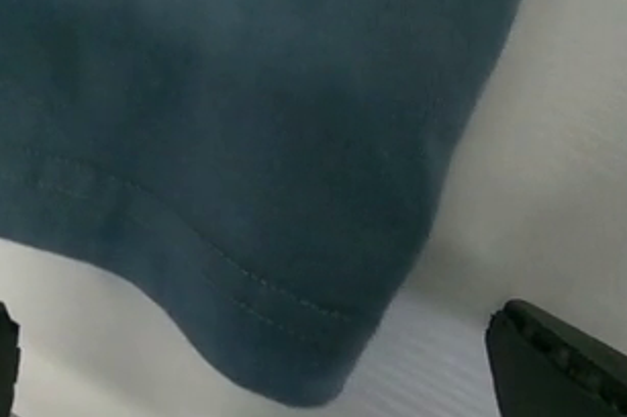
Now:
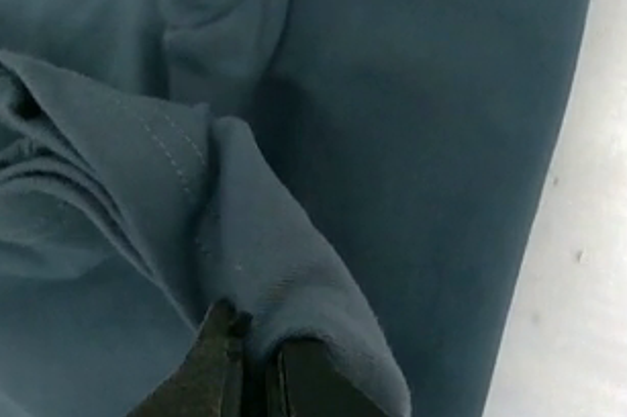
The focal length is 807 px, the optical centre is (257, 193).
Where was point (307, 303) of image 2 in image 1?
moved
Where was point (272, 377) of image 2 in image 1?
on the gripper
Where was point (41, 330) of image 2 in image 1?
out of view
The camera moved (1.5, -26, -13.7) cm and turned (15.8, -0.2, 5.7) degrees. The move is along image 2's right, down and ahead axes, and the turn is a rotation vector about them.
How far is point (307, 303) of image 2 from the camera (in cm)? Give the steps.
In image 1: it moved, so can't triangulate
Estimated depth ≈ 13.3 cm
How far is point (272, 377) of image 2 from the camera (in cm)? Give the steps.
In image 1: it moves with the camera, so can't triangulate
Estimated depth ≈ 10.7 cm
